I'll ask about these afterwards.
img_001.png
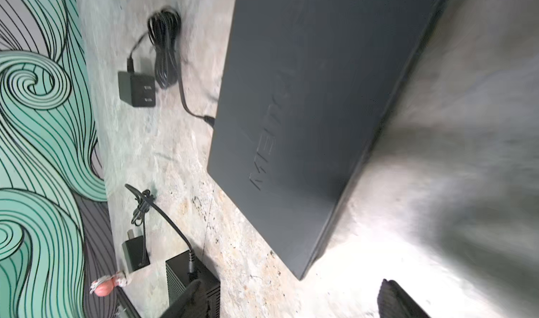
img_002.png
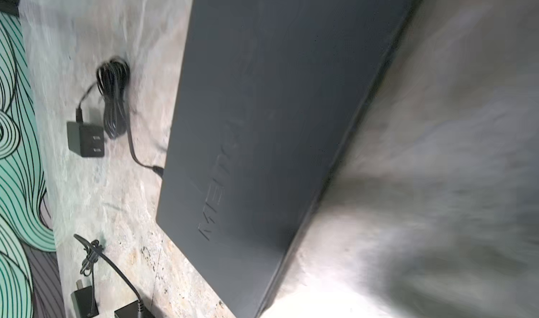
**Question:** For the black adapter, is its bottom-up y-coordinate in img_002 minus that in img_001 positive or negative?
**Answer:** negative

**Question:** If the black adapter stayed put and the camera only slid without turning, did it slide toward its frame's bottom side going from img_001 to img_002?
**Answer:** no

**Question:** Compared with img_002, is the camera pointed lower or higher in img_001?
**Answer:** lower

